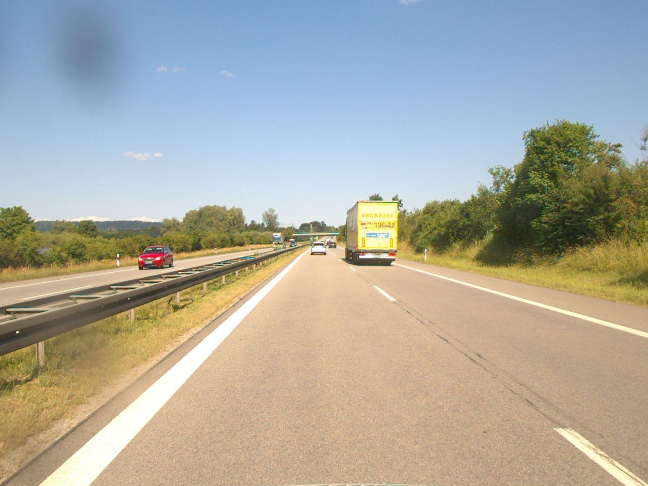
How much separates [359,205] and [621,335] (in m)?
30.8

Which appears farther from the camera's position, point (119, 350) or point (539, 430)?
point (119, 350)

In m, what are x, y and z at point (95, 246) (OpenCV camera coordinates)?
(-26.20, 0.36, 76.24)

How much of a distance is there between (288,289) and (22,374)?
44.4 ft

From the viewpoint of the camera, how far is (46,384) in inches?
264

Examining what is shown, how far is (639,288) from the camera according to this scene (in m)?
19.5

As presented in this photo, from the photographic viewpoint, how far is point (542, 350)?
31.2 feet

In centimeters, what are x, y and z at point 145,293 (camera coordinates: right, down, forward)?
(-314, 84, 1168)

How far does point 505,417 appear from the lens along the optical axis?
5.86 m

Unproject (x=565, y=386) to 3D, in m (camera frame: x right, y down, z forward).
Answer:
(2.59, 1.47, 7.09)

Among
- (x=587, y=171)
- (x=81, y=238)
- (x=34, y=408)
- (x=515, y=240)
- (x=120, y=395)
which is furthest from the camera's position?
(x=81, y=238)

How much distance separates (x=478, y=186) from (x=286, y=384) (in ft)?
149

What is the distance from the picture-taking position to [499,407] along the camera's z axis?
20.2 ft

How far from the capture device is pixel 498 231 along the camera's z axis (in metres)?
45.2

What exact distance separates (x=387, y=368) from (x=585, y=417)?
2.70 meters

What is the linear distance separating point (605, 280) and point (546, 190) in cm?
1086

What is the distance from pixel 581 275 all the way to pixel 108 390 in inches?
986

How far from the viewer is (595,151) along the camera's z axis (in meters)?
39.4

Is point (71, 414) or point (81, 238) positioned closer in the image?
point (71, 414)

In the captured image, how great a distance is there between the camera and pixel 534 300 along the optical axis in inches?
681

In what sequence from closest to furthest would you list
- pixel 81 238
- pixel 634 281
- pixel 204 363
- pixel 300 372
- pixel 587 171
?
pixel 300 372 → pixel 204 363 → pixel 634 281 → pixel 587 171 → pixel 81 238

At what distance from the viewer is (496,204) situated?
49584mm

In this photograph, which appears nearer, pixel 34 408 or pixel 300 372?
pixel 34 408
